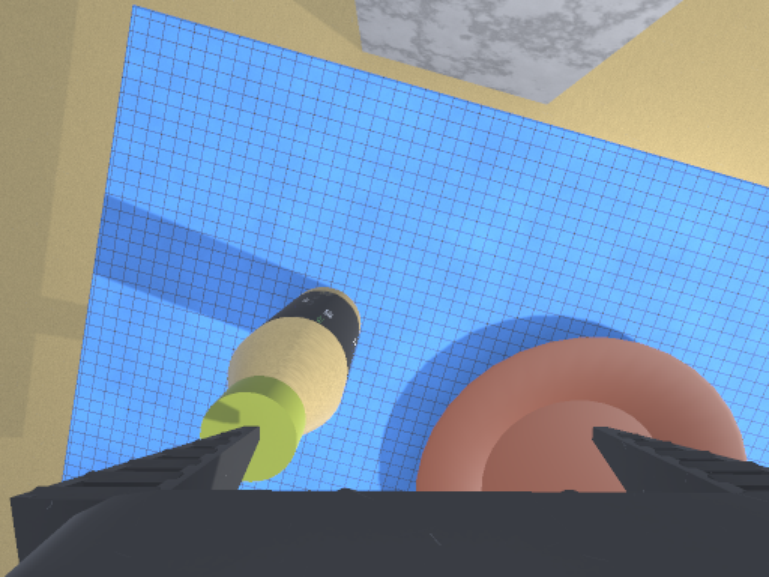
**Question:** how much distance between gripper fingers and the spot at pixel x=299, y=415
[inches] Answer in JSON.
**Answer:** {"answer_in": 1.6}

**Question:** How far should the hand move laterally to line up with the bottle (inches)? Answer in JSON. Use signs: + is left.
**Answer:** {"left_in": 1.8}

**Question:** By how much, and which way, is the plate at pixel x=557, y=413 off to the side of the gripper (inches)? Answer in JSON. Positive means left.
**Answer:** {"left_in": -4.1}

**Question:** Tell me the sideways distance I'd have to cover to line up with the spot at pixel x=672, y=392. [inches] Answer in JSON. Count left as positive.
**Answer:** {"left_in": -6.9}

